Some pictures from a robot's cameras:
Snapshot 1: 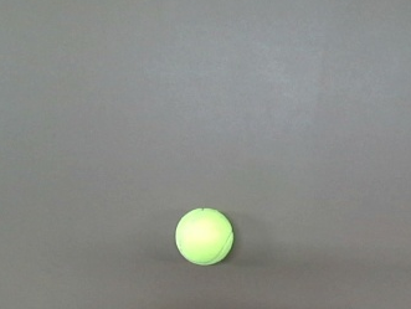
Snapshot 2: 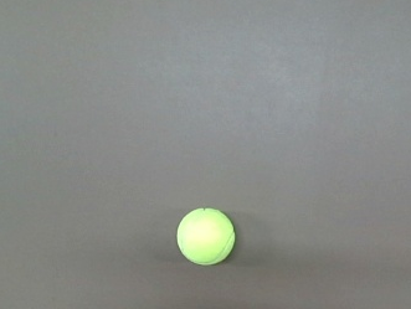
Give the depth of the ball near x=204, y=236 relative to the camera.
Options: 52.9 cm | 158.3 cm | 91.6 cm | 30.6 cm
52.9 cm
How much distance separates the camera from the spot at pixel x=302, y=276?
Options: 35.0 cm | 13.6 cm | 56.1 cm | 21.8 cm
56.1 cm
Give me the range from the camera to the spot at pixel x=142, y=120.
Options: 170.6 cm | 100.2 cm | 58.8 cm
58.8 cm
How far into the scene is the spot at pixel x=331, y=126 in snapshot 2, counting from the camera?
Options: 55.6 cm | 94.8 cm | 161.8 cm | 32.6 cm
55.6 cm
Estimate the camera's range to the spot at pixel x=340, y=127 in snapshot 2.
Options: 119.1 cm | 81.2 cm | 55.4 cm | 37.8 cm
55.4 cm
